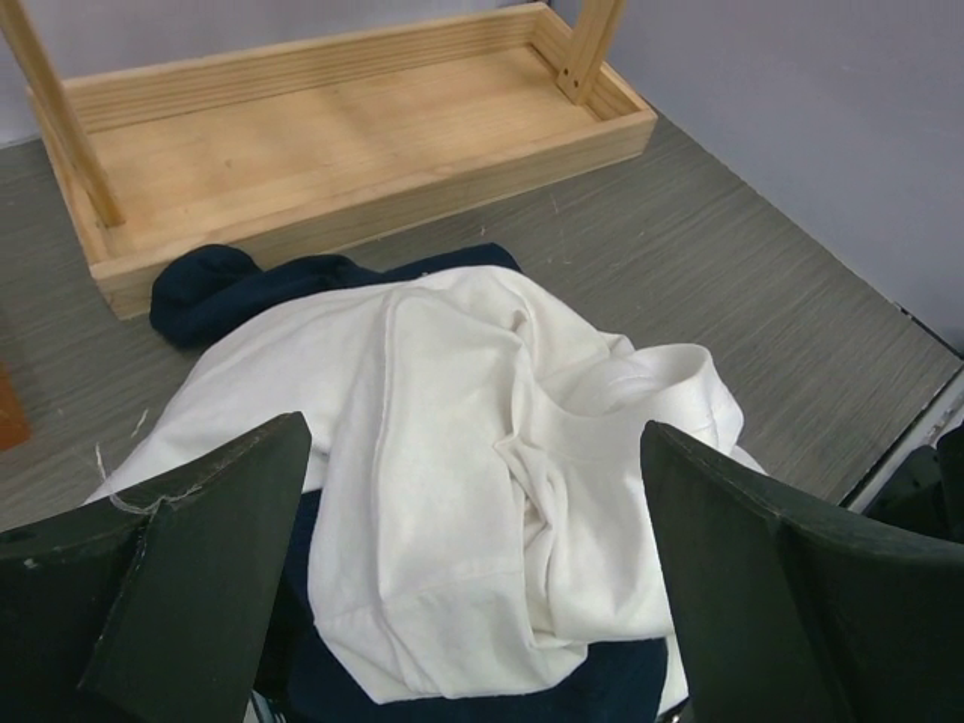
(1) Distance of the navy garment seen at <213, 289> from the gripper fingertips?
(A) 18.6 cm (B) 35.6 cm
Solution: (B) 35.6 cm
